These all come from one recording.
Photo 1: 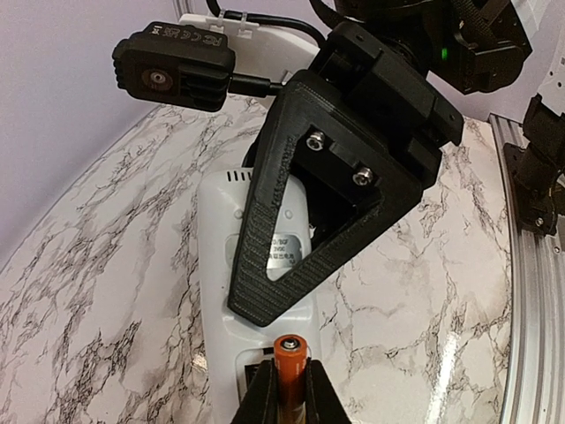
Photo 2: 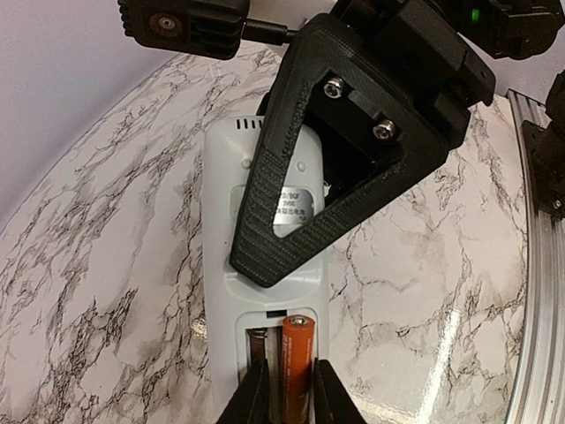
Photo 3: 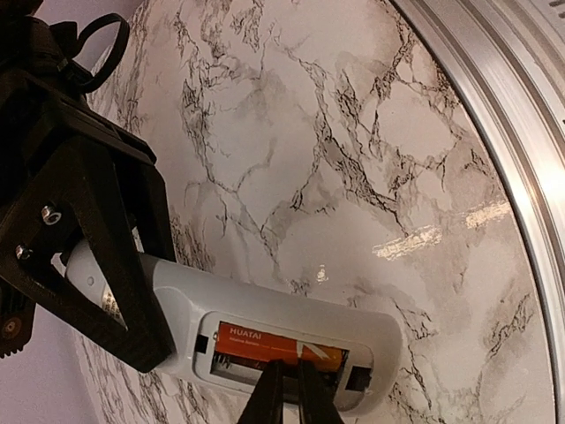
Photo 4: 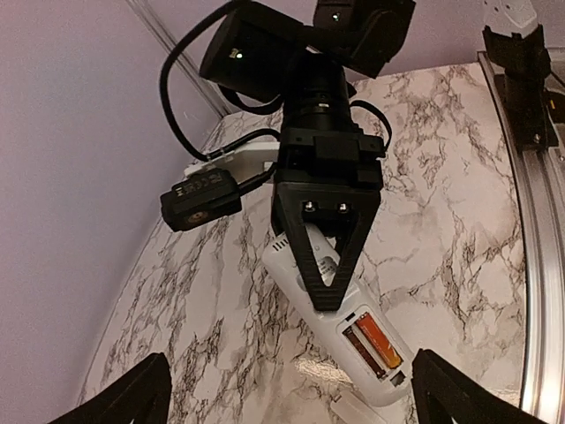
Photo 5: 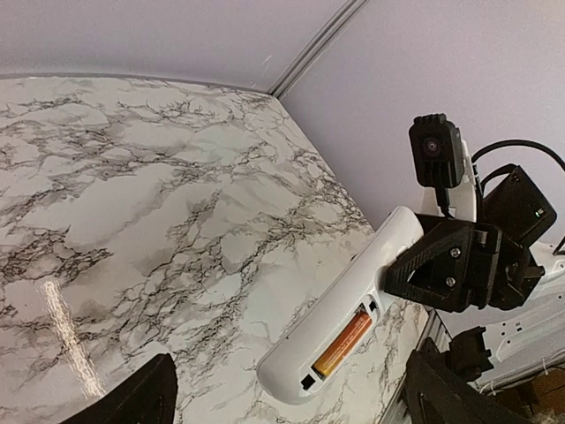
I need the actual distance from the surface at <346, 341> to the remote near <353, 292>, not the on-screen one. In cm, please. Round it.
Approximately 3 centimetres.

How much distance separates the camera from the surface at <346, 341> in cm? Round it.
Approximately 15 centimetres.

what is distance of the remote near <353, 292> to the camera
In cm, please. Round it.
Approximately 16 centimetres.

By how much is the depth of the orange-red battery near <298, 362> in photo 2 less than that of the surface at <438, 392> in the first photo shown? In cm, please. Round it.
13 centimetres.

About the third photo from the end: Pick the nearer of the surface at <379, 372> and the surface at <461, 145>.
The surface at <379, 372>.

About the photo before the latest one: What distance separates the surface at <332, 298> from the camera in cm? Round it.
Approximately 17 centimetres.

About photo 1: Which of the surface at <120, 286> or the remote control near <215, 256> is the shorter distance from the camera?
The remote control near <215, 256>.

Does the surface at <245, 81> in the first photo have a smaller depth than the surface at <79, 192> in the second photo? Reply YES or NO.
YES.

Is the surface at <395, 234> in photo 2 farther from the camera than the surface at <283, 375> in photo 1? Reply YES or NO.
YES.

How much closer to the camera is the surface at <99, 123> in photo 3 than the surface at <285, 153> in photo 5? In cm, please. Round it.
53 centimetres.

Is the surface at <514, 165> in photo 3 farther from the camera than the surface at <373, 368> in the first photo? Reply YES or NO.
NO.

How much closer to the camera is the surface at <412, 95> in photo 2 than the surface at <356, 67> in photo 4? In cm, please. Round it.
12 centimetres.

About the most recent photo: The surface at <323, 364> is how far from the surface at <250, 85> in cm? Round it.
Approximately 73 centimetres.

